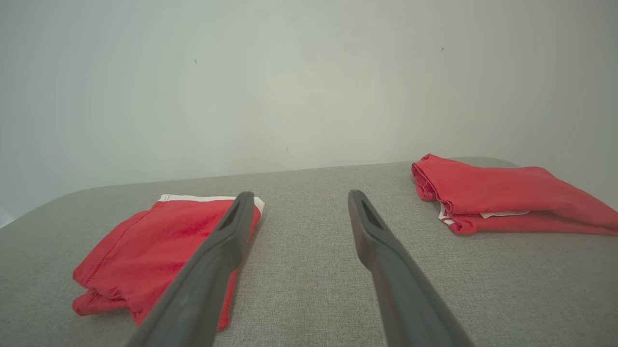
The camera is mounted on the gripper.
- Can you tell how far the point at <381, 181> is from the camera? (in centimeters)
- 40.4 centimeters
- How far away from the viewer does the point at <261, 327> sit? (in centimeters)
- 20.3 centimeters
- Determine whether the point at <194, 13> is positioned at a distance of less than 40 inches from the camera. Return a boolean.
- True
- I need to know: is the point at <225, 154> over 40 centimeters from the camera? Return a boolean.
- True
